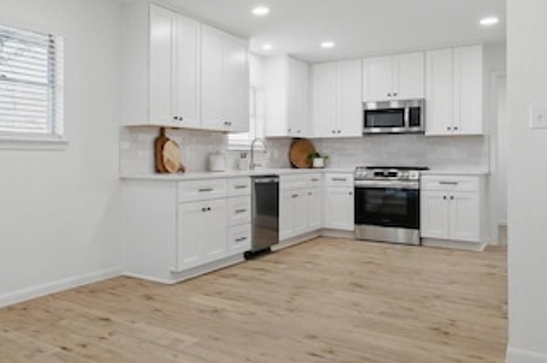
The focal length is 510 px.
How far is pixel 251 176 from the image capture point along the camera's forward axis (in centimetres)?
535

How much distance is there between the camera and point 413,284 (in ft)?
15.2

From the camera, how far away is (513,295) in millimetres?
2881

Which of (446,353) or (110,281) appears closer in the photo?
(446,353)

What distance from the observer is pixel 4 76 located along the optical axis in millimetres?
3305

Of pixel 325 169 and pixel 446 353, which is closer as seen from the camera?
pixel 446 353

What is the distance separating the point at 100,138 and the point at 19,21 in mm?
1181

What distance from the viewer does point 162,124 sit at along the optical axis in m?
4.45

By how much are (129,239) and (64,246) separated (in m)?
0.69

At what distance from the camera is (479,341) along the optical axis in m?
3.27

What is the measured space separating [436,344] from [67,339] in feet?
6.88

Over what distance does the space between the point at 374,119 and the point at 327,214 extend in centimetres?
141

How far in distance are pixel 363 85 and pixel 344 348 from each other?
189 inches

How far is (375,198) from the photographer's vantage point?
686cm

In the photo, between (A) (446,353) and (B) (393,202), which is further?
(B) (393,202)

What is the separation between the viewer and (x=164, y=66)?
4448 millimetres

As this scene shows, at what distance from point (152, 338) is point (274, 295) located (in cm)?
132

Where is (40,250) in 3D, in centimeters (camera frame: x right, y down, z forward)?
(-176, 52, 362)

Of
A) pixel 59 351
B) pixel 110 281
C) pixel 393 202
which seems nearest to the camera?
pixel 59 351

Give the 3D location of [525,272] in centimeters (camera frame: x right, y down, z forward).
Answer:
(121, 44, 285)

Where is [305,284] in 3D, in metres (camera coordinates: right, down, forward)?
(0.23, 0.86, 4.46)

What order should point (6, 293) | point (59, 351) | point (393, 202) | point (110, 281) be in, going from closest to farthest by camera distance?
point (59, 351)
point (6, 293)
point (110, 281)
point (393, 202)

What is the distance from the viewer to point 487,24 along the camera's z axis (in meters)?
5.63
